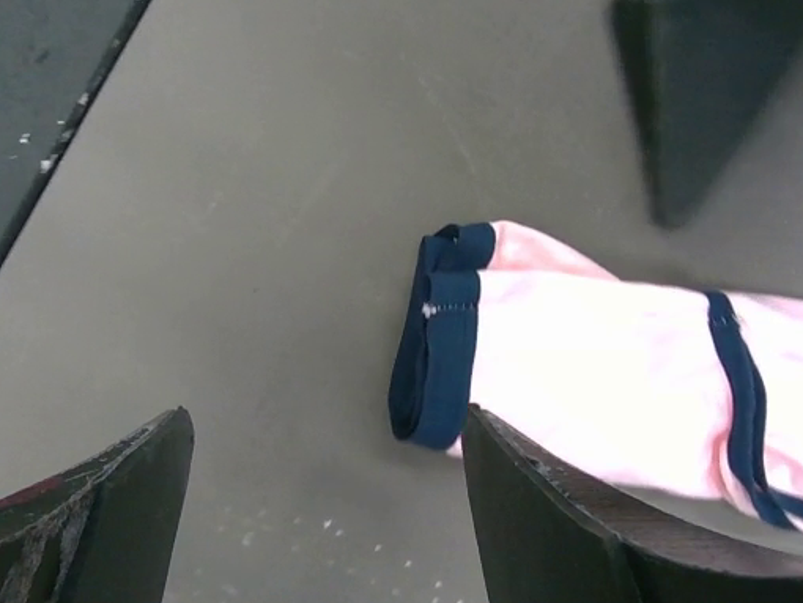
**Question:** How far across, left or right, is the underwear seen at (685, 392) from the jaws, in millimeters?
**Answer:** right: 127 mm

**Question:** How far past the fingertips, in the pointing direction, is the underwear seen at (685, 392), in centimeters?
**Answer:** 4.6 cm

